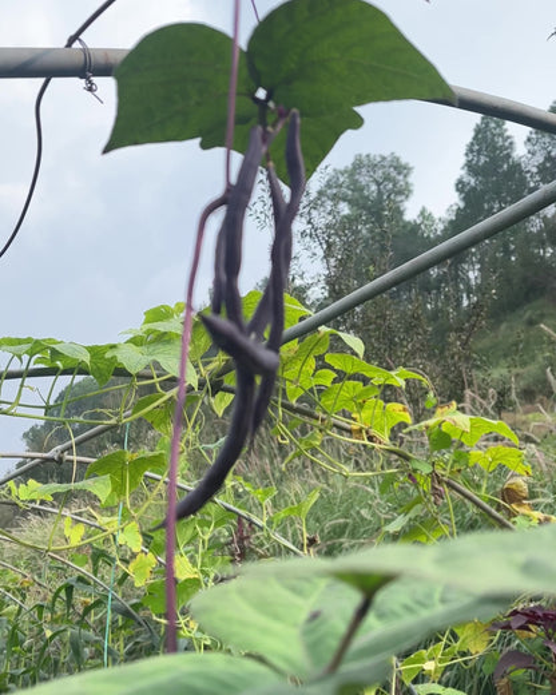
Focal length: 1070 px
**I need to know which is nearer the camera, the thin wire tie @ (88, 71) or the surface at (171, 48).
(A) the surface at (171, 48)
(B) the thin wire tie @ (88, 71)**
A

**Please determine whether the surface at (533, 568) is closer to the camera than the surface at (346, 72).
(A) No
(B) Yes**
B

**what is distance of the cluster of bean pod to the camera
(A) 9.2 inches
(B) 18.5 inches**
B

**depth from camera for the surface at (3, 67)
(A) 62.3 inches
(B) 31.6 inches**
B

